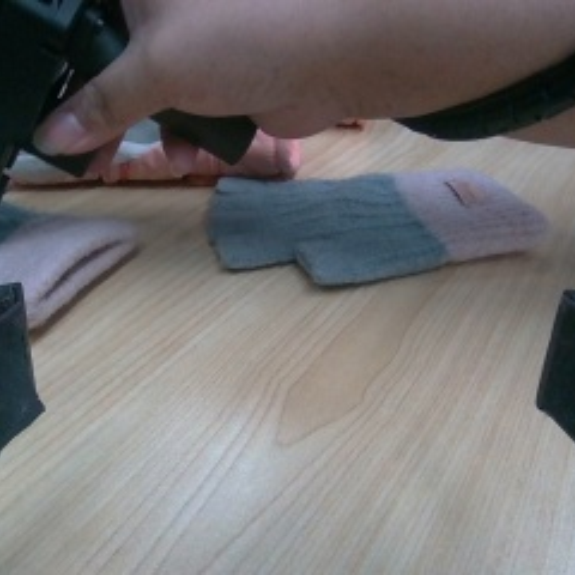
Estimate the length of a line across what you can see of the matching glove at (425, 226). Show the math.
Actual size ≈ 16.8 cm
Endpoints: (209, 234), (544, 222)
Size in the image = √((544 - 209)² + (234 - 222)²) = 335 px
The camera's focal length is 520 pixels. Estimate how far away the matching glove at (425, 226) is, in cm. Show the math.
Distance = focal length × actual size / size in the image = 520 × 16.8 / 335 = 26.1 cm
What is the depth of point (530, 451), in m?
0.157
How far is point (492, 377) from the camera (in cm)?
18.3
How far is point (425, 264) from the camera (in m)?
0.235
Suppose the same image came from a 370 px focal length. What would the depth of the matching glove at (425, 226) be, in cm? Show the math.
Distance = focal length × actual size / size in the image = 370 × 16.8 / 335 = 18.6 cm
